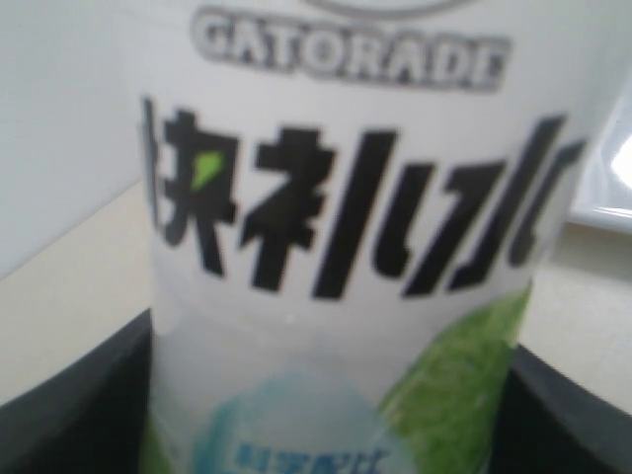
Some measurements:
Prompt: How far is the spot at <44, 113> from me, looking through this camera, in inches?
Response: approximately 11.2 in

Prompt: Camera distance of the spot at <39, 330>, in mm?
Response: approximately 227 mm

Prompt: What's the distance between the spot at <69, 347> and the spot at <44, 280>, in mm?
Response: approximately 69 mm

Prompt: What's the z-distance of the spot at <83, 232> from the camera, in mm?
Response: approximately 298 mm

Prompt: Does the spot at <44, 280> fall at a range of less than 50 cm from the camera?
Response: yes

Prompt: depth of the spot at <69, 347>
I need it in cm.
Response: approximately 21.0 cm

